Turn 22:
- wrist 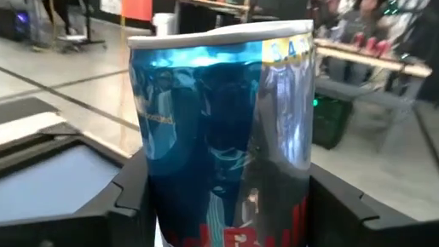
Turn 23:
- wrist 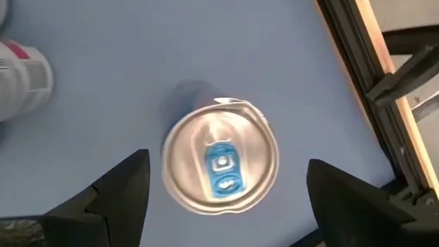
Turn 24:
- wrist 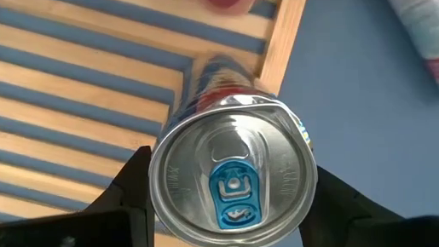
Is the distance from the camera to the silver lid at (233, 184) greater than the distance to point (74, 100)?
no
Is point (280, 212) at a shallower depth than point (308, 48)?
yes
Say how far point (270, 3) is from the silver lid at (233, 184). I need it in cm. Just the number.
16.7
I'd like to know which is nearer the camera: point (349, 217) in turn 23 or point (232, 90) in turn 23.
point (349, 217) in turn 23
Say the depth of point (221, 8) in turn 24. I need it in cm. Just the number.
18.2
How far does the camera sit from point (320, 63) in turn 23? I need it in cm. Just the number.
25.0
